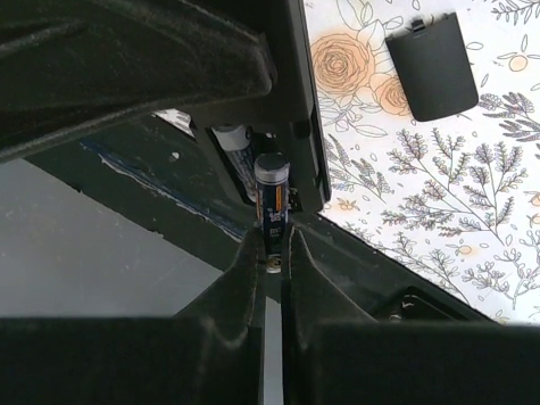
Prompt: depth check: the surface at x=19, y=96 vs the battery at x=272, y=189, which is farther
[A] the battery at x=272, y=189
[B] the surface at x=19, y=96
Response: A

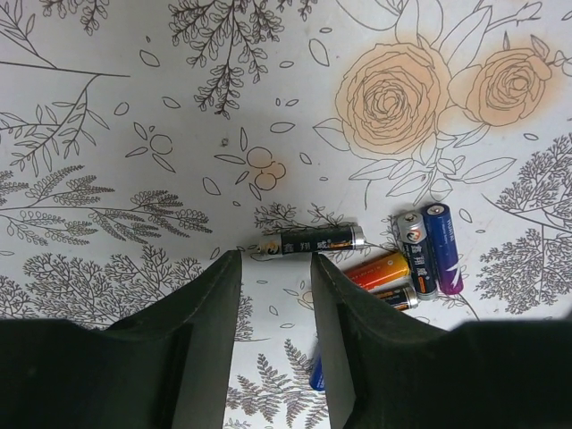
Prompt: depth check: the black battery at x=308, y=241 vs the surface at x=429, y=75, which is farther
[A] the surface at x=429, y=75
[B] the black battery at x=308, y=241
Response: B

